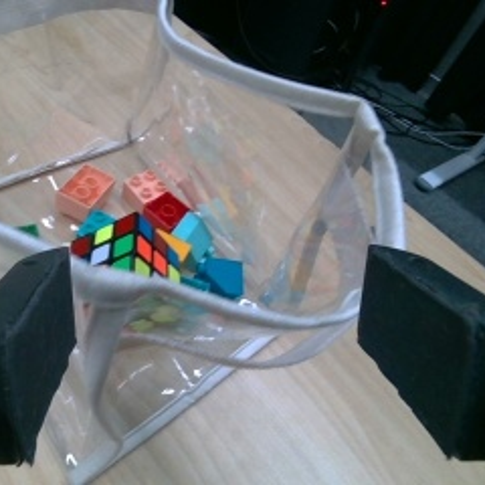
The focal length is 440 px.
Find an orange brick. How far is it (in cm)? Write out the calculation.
Location: (85, 188)
Edge pixels: (64, 215), (106, 173)
Size in the image = sqrt((106 - 64)^2 + (215 - 173)^2) = 59 px
True size ≈ 5.4 cm
Distance = focal length * true size / size in the image = 440 * 5.4 / 59 = 40.3 cm
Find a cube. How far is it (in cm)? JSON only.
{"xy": [126, 243], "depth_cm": 28.1}
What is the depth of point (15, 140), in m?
0.424
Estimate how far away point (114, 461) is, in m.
0.270
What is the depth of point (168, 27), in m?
0.214
